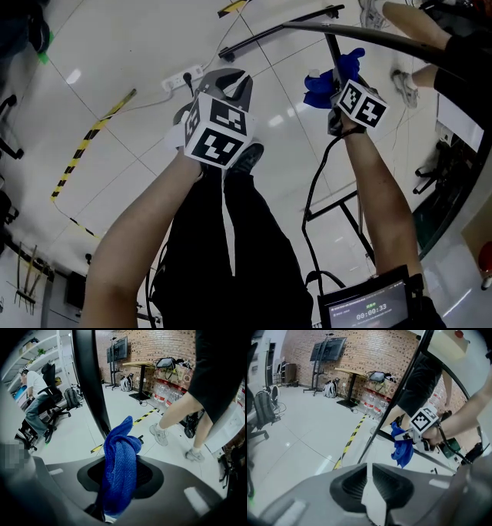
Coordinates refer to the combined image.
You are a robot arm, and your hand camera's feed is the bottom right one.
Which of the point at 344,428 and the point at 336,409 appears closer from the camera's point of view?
the point at 344,428

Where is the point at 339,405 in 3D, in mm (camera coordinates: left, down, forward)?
(639, -502, 1328)

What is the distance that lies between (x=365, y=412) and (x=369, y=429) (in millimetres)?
546

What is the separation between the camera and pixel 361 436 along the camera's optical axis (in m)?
0.817

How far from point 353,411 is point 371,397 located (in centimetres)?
45.4

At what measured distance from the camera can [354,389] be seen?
5.210 ft

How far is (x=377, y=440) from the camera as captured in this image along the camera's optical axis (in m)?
0.872

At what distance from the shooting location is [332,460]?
0.469 meters

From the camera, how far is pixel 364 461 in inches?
22.60

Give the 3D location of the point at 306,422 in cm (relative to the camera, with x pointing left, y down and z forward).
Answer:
(81.3, -8.2, 64.2)

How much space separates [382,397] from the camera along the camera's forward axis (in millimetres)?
1232

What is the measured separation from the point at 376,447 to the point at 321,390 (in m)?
2.171

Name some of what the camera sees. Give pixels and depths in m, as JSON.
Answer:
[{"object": "cloth", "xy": [402, 448], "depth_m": 0.284}]

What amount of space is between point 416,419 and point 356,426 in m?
0.829

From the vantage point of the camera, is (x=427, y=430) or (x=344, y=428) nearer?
(x=427, y=430)

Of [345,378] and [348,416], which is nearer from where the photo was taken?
[348,416]

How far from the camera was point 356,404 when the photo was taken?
167.7cm

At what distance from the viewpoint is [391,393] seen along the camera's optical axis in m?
1.132
